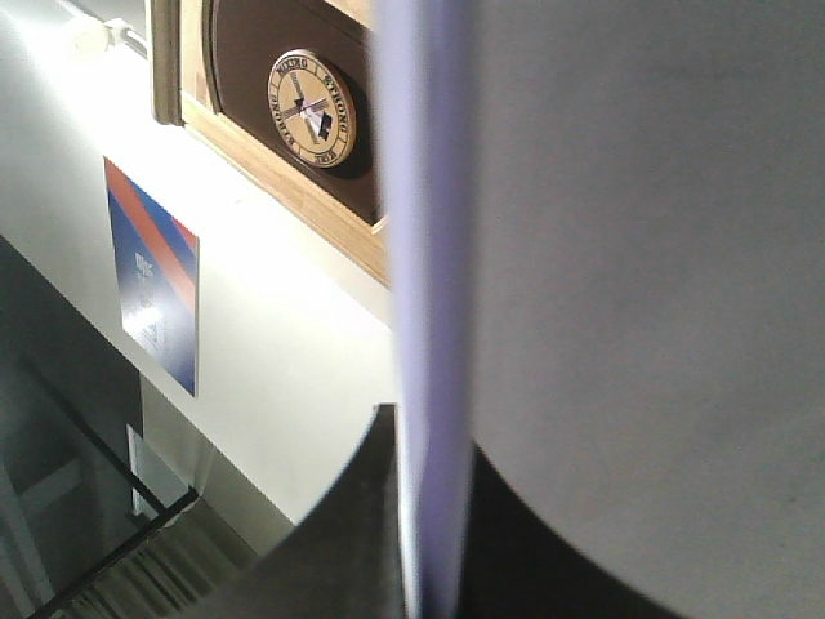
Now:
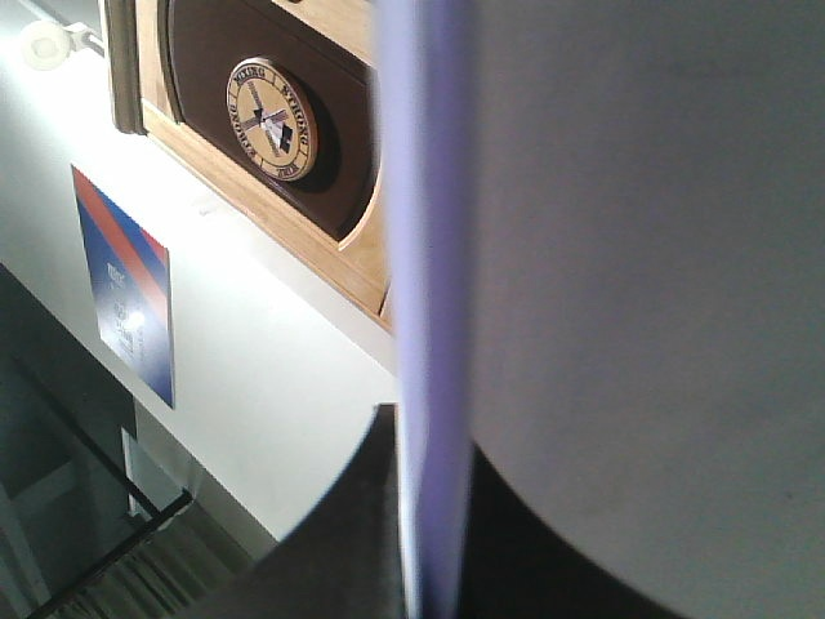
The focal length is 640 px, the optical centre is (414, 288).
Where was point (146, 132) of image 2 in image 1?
[183, 122]
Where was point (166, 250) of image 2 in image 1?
[197, 239]
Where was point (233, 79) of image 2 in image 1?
[276, 70]
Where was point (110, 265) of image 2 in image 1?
[138, 255]
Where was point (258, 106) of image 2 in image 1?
[299, 95]
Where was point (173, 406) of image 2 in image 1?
[195, 395]
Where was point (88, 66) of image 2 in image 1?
[124, 60]
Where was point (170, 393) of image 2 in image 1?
[193, 382]
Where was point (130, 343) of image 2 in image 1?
[154, 332]
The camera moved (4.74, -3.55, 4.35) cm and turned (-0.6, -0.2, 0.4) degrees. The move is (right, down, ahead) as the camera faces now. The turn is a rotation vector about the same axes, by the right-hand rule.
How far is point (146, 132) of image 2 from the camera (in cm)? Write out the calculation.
Match in image 1: (183, 122)
Lens distortion: small
With the camera's turn undone = (183, 122) rotated by (0.6, 0.2, -0.4) degrees = (184, 117)
Shift in x = 184 - 146 = 38 px
Pixels from centre = 184 - 414 = -230 px
Depth = (focal length * move right - pixels from centre * move ahead) / shift = (640 * 4.74 - (-230) * 4.35) / 38 = (3033.6 - (-1000.5)) / 38 = 4034.1 / 38 = 106.2 cm
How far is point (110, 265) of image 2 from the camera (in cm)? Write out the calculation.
Match in image 1: (138, 255)
Lens distortion: small
With the camera's turn undone = (138, 255) rotated by (0.6, 0.2, -0.4) degrees = (140, 250)
Shift in x = 140 - 110 = 30 px
Pixels from centre = 140 - 414 = -274 px
Depth = (focal length * move right - pixels from centre * move ahead) / shift = (640 * 4.74 - (-274) * 4.35) / 30 = (3033.6 - (-1191.9)) / 30 = 4225.5 / 30 = 140.8 cm
